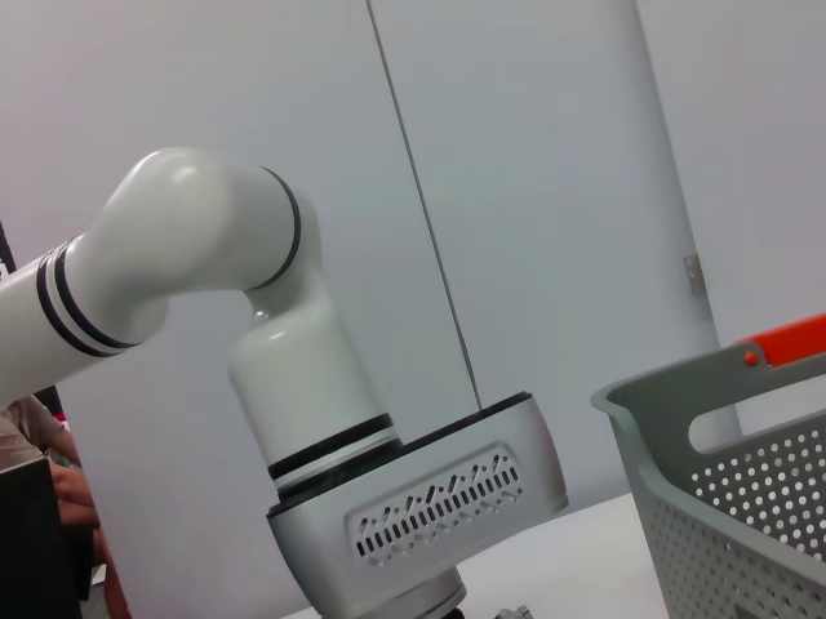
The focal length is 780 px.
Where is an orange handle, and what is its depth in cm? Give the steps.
Position in the image: (798, 341)
Edge pixels: (783, 327), (794, 360)
Apparent size = sqrt((794 - 783)**2 + (360 - 327)**2) = 35 px
True size ~ 2.3 cm
Distance = focal length * true size / apparent size = 780 * 2.3 / 35 = 51.3 cm
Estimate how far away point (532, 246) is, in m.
0.819
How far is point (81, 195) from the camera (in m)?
0.756
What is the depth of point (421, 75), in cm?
77.7
